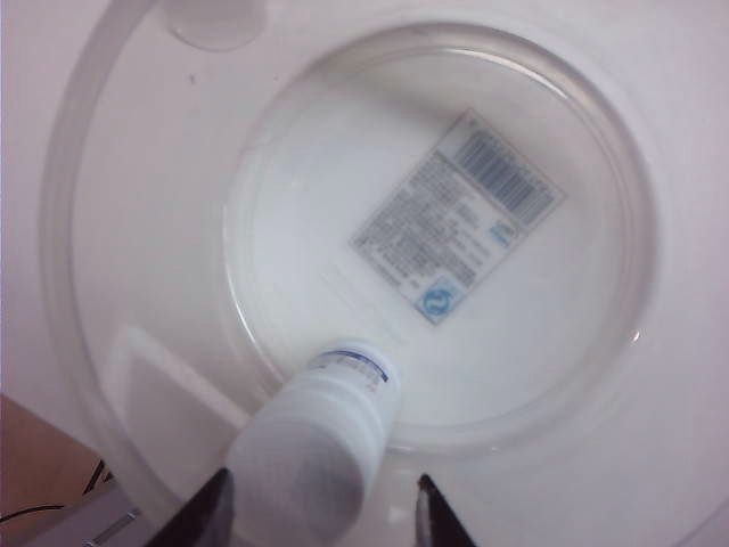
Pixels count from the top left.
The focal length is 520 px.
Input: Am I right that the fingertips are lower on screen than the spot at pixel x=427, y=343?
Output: yes
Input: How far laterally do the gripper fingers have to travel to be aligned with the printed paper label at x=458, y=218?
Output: 36 millimeters to the right
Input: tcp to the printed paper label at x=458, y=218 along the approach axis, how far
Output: 93 millimeters
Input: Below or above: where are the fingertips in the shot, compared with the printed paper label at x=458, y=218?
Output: below
